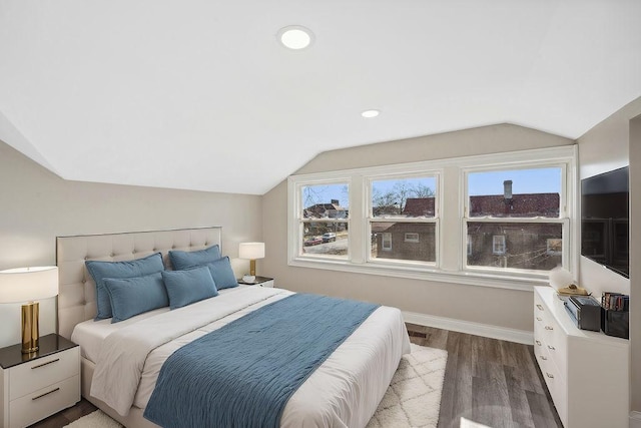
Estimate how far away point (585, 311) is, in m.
1.877
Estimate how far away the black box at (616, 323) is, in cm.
178.3
